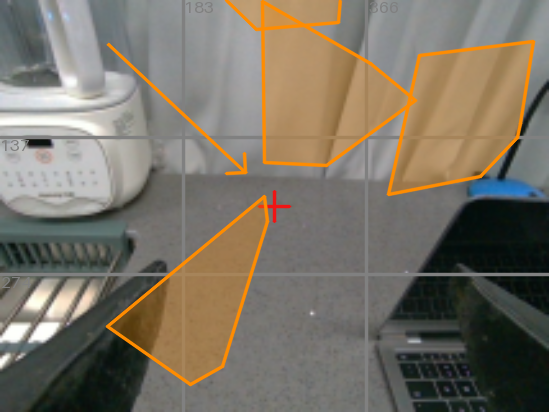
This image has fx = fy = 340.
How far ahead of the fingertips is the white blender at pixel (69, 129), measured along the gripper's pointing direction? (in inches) about 13.3 inches
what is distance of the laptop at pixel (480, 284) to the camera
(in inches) about 3.3 inches
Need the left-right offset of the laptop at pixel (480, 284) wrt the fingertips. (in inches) 1.6 inches to the right
